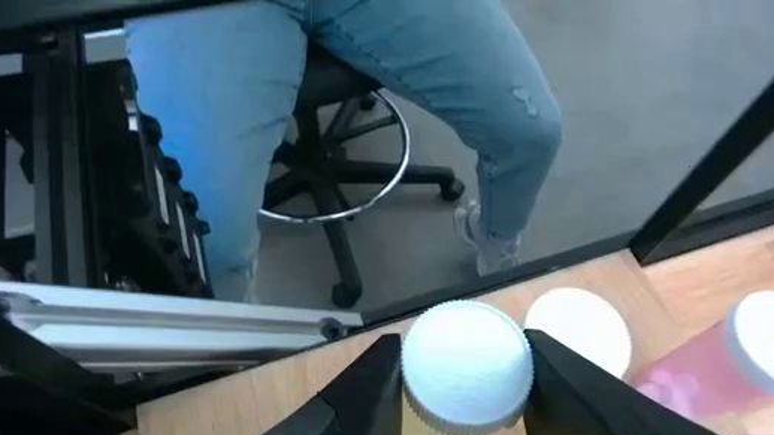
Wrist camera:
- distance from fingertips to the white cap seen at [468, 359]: 1.5 cm.
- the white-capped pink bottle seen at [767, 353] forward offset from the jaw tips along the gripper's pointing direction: 0.6 cm.
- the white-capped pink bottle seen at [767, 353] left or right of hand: Right.
